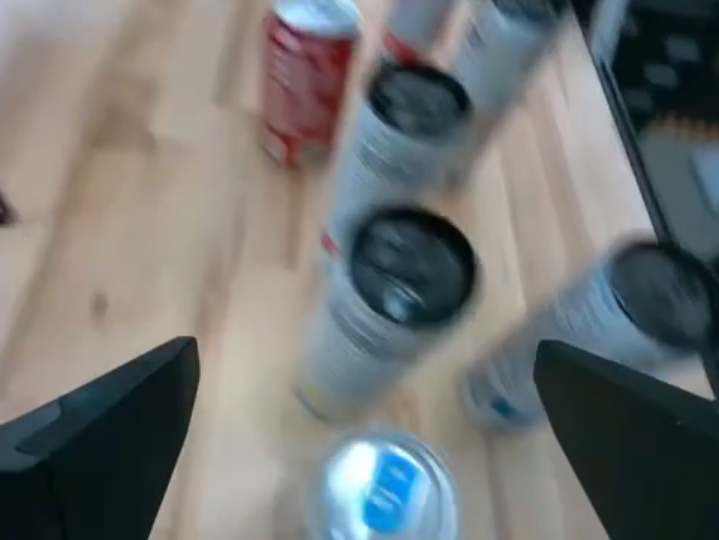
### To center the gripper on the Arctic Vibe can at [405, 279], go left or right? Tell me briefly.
Confirmed: right.

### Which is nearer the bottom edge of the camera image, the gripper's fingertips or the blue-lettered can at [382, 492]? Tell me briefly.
The blue-lettered can at [382, 492] is closer to the bottom edge than the gripper's fingertips.

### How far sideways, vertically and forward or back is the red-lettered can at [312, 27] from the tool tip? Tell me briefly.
0.019 m left, 0.097 m up and 0.237 m forward.

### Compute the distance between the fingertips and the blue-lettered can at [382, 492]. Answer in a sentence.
I'd put it at 0.077 m.

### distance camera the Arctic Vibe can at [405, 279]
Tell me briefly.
0.181 m, roughly.

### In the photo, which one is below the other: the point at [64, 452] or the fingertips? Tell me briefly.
The point at [64, 452] appears below the fingertips in the photo.

